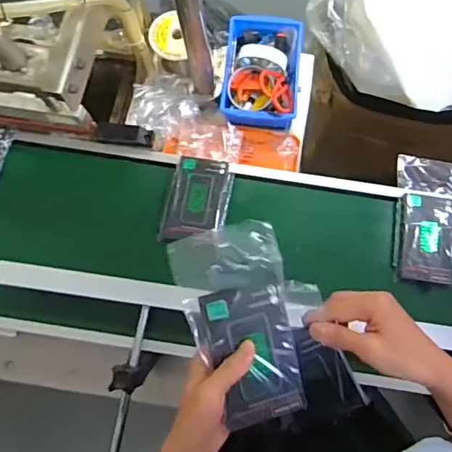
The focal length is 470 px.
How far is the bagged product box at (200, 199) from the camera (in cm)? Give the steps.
Edges: (189, 156), (168, 242)
Physical size ≈ 13.8 cm
Size in the image = √((189 − 168)² + (242 − 156)²) = 89 px
Depth = focal length × physical size / size in the image = 470 × 13.8 / 89 = 72.9 cm
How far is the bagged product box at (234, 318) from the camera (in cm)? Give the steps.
Edges: (215, 228), (274, 417)
Physical size ≈ 19.0 cm
Size in the image = √((274 − 215)² + (417 − 228)²) = 198 px
Depth = focal length × physical size / size in the image = 470 × 19.0 / 198 = 45.1 cm
